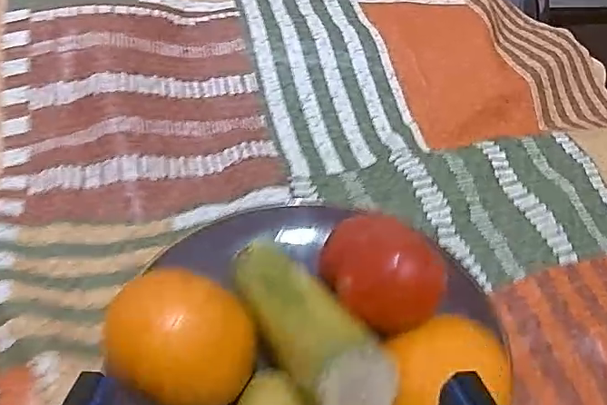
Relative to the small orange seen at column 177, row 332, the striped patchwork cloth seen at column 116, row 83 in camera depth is farther.
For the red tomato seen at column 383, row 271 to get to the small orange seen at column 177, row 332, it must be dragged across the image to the left.
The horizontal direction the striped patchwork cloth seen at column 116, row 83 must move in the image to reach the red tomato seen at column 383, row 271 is right.
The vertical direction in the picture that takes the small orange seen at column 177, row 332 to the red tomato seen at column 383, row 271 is up.
